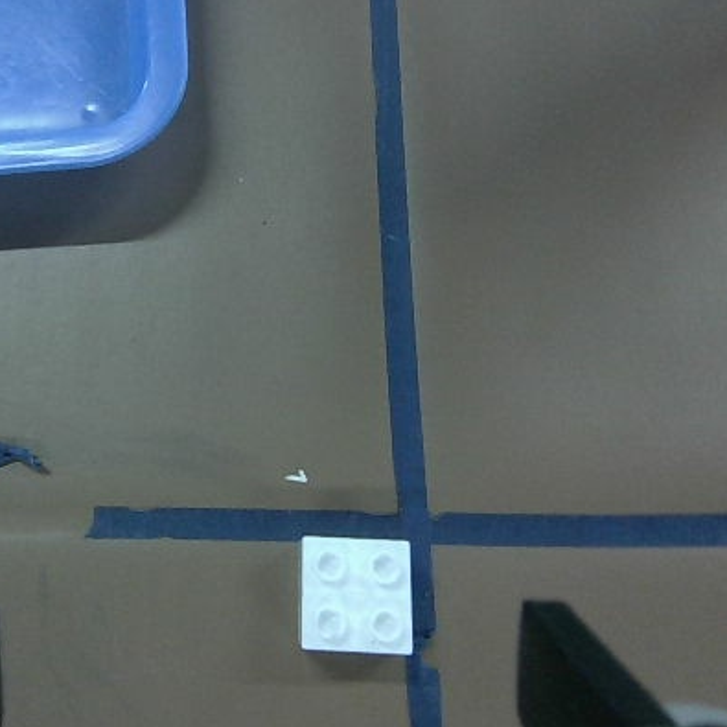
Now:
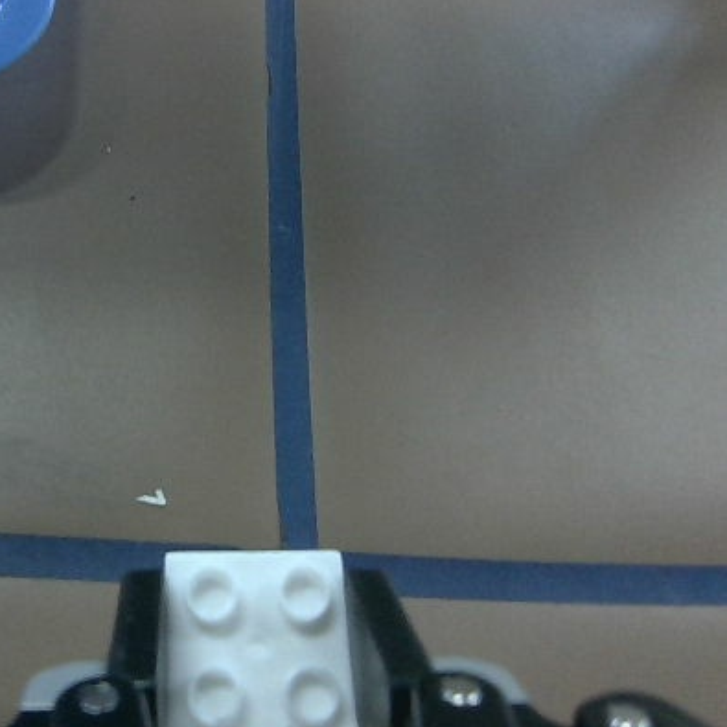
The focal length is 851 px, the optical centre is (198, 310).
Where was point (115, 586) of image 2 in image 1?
[272, 543]
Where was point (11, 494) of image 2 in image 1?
[191, 477]
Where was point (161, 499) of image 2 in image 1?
[303, 477]
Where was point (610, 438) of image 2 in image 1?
[681, 409]
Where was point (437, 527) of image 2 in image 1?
[525, 490]
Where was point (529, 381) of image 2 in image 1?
[609, 362]
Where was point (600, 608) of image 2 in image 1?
[663, 551]
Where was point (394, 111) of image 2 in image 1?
[491, 112]
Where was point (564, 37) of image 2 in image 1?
[660, 11]
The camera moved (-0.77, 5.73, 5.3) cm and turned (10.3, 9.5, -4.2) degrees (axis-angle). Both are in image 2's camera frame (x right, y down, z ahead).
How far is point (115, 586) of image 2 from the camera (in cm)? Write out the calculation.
In image 1: (272, 543)
Lens distortion: small
Corrected for the turn = (272, 543) rotated by (-10.3, -9.5, 4.2) degrees = (106, 718)
Shift in y = 718 − 586 = 132 px
Pixels from centre = 718 − 310 = 408 px
Depth = (focal length × move down − pixels from centre × move ahead) ÷ shift = (851 × 5.73 − 408 × 5.3) ÷ 132 = (4876.23 − 2162.4) ÷ 132 = 2713.83 ÷ 132 = 20.6 cm
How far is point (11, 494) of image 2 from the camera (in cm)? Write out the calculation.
In image 1: (191, 477)
Lens distortion: small
Corrected for the turn = (191, 477) rotated by (-10.3, -9.5, 4.2) degrees = (25, 642)
Shift in y = 642 − 494 = 148 px
Pixels from centre = 642 − 310 = 332 px
Depth = (focal length × move down − pixels from centre × move ahead) ÷ shift = (851 × 5.73 − 332 × 5.3) ÷ 148 = (4876.23 − 1759.6) ÷ 148 = 3116.63 ÷ 148 = 21.1 cm
